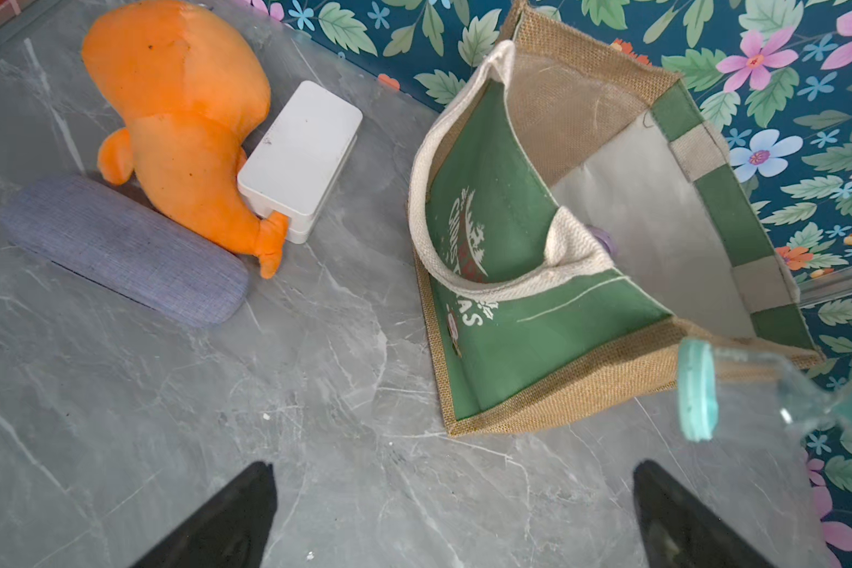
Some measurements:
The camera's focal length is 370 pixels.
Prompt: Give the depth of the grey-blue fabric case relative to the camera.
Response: 25.8 centimetres

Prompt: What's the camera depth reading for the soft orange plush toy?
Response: 28.0 centimetres

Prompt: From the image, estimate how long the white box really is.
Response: 14.1 centimetres

